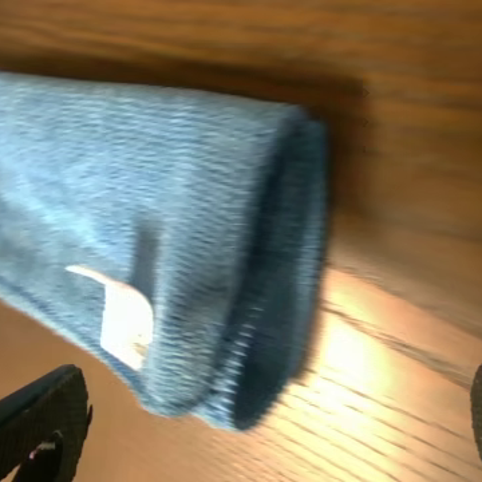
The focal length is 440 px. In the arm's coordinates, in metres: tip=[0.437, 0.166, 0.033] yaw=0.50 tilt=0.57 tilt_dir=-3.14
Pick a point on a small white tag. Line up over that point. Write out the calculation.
Small white tag: at (126, 316)
Spot straight below the gripper: (344, 332)
Error right in the picture ~ -0.061 m
Error up in the picture ~ 0.003 m
Picture right, in the arm's axes = (cos(yaw), sin(yaw)) = (cos(0.50), sin(0.50)) = (0.878, 0.479)
Picture up, in the arm's axes = (-sin(yaw), cos(yaw)) = (-0.479, 0.878)
Move = error right * picture right + error up * picture up = -0.061 * (0.878, 0.479) + 0.003 * (-0.479, 0.878) = (-0.055, -0.027) m
New position = tip + move = (0.437, 0.166) + (-0.055, -0.027) = (0.382, 0.139) m
Distance to move = sqrt((-0.055)**2 + (-0.027)**2) = 0.061 m
Lined up before moving (within 0.02 m)? 0.061 >= 0.02, so no
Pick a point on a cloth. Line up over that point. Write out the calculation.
Cloth: at (147, 182)
Spot straight below the gripper: (344, 332)
Error right in the picture ~ -0.052 m
Error up in the picture ~ 0.045 m
Picture right, in the arm's axes = (cos(yaw), sin(yaw)) = (cos(0.50), sin(0.50)) = (0.878, 0.479)
Picture up, in the arm's axes = (-sin(yaw), cos(yaw)) = (-0.479, 0.878)
Move = error right * picture right + error up * picture up = -0.052 * (0.878, 0.479) + 0.045 * (-0.479, 0.878) = (-0.067, 0.015) m
New position = tip + move = (0.437, 0.166) + (-0.067, 0.015) = (0.370, 0.181) m
Distance to move = sqrt((-0.067)**2 + 0.015**2) = 0.069 m
Lined up before moving (within 0.02 m)? 0.069 >= 0.02, so no
